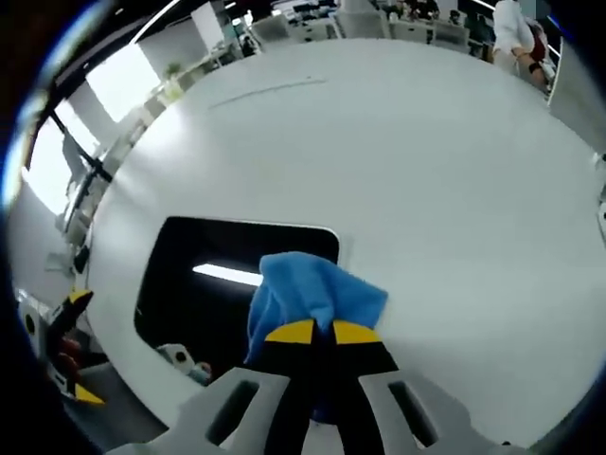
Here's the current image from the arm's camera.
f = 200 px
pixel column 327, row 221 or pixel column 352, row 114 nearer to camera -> pixel column 327, row 221
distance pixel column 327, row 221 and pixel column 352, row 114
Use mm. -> 169 millimetres
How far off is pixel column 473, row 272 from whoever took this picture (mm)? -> 121 millimetres
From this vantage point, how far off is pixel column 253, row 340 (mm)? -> 124 millimetres
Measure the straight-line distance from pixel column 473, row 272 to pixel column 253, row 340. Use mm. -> 179 millimetres
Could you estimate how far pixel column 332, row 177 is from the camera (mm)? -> 188 millimetres
